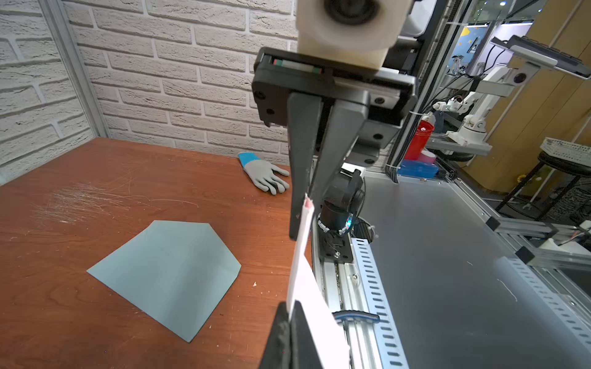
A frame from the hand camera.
The camera is separated from the point at <507, 255> by 52 cm.
The blue-grey envelope at pixel <170, 274> and the point at <295, 283> are 36 cm apart.
Between the blue-grey envelope at pixel <170, 274> and the grey glove at pixel <263, 172>, the one closer to the camera is the blue-grey envelope.
The point at <213, 130> has a depth from the camera of 72 cm.
The point at <238, 172> and the grey glove at pixel <263, 172> sit about 8 cm from each other.
